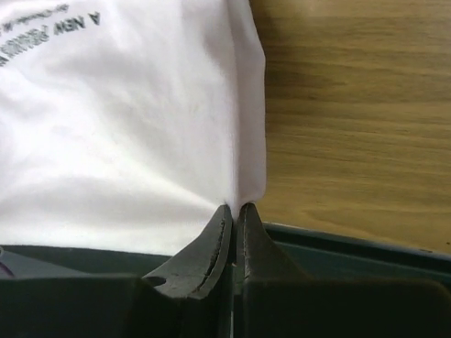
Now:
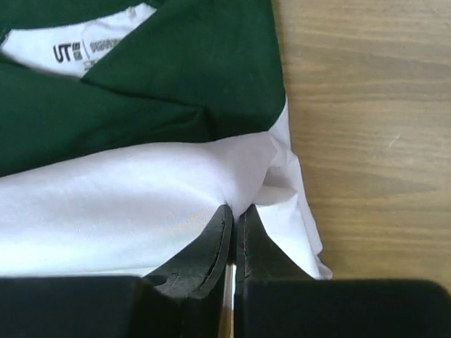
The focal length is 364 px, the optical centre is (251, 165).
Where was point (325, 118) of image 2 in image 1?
out of view
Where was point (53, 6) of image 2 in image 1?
out of view
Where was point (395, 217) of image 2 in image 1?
out of view
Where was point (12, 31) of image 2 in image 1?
out of view
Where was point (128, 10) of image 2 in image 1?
out of view
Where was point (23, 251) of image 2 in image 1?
out of view
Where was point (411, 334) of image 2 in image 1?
on the gripper
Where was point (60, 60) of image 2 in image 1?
out of view
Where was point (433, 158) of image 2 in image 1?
out of view
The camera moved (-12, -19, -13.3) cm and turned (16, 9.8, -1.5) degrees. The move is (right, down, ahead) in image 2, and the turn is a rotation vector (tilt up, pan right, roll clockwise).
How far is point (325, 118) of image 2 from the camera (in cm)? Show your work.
In image 1: out of view, so can't triangulate
Depth ≈ 22.4 cm
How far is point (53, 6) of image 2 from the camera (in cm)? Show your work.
In image 1: out of view, so can't triangulate
Depth ≈ 21.9 cm
